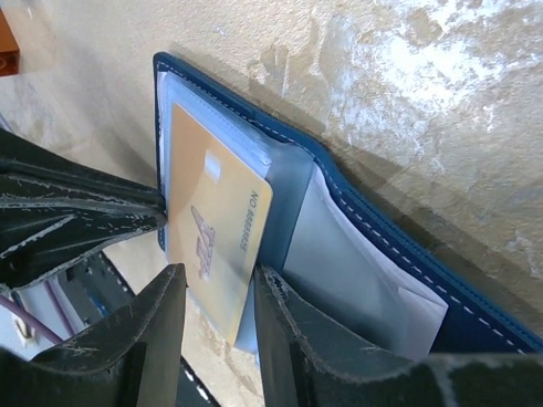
Operator: What distance is the gold VIP card from the camera at? A rough figure will do.
Robot: It's 15 cm away.
Operator: Is the card holder at (476, 325) to your left, gripper-wise?
Robot: no
Operator: Is the gripper pointing at the gold VIP card tightly enough, meaning within 4.4 cm?
Robot: yes
